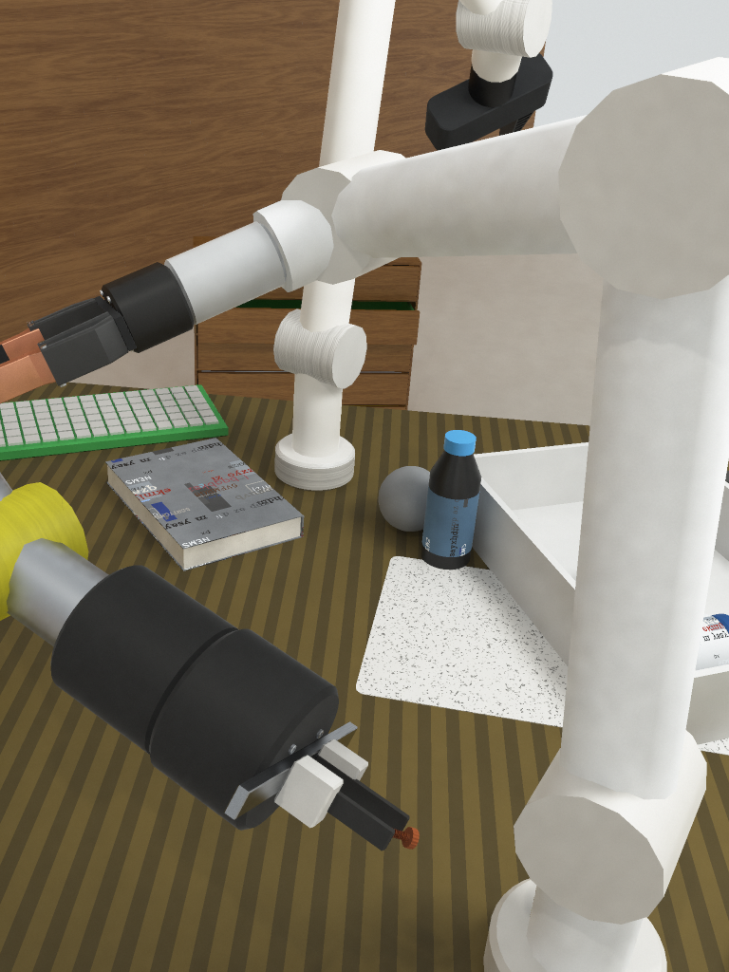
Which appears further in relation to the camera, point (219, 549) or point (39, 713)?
point (219, 549)

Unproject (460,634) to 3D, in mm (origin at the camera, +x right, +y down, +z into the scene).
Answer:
(88, 136, 942)

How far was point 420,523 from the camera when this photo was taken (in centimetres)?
106.4

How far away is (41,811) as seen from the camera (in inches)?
28.70

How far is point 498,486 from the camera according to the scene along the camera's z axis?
44.10 inches

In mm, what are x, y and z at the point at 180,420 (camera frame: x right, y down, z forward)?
(-223, -80, 1251)

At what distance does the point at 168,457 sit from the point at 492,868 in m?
0.606

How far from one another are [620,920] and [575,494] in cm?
66.8

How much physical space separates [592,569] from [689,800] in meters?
0.161

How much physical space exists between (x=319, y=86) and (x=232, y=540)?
3391mm

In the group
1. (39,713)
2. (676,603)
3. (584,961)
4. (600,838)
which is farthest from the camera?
(39,713)

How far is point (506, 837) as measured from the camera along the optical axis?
0.737 meters

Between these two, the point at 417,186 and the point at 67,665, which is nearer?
the point at 67,665

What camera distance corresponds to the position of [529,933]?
0.620 meters

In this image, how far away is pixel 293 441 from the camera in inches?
45.72

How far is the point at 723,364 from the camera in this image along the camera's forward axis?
428mm

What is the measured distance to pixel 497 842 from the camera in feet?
2.405
